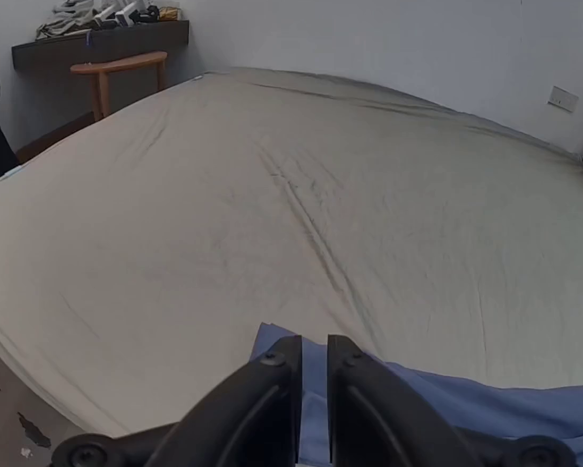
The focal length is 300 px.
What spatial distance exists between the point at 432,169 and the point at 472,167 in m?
0.163

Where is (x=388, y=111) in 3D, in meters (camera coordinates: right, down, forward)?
(0.355, -0.449, 1.011)

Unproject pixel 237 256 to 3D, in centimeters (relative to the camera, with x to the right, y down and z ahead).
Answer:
(-7.4, 3.2, 40.8)

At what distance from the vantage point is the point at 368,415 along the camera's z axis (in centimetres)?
6.7

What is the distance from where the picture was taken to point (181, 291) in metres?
0.355

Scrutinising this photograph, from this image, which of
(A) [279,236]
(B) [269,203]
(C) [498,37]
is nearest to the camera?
(A) [279,236]

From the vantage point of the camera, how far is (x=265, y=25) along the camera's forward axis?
4.015 ft

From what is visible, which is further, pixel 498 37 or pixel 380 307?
pixel 498 37

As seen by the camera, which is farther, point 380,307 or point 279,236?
point 279,236

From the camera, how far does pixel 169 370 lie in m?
0.278

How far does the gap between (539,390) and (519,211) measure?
0.462 m

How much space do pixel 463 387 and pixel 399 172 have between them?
489mm

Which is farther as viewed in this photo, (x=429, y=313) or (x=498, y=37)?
(x=498, y=37)

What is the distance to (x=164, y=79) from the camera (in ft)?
3.955

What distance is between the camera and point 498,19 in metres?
0.887

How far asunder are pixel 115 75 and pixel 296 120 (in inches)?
33.20

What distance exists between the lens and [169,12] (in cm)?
118.1

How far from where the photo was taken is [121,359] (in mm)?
275

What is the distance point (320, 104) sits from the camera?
97.7cm

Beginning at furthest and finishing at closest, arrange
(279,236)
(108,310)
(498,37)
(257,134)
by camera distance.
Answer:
(498,37), (257,134), (279,236), (108,310)

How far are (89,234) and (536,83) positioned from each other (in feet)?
5.685

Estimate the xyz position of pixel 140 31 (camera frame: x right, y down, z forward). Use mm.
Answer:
(-689, -865, 1026)

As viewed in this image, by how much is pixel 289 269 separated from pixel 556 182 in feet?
3.224
